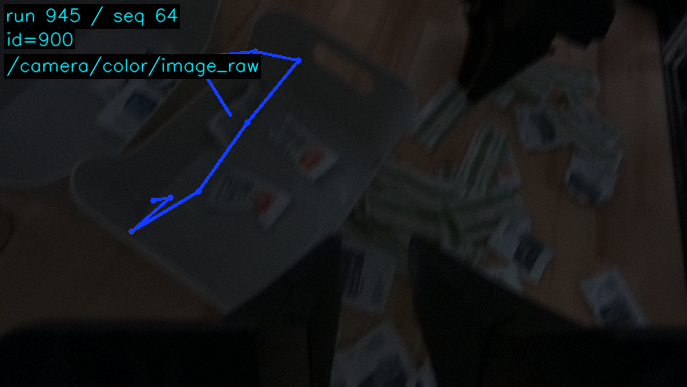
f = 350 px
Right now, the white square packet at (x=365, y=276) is 6.6 in from the gripper tips.
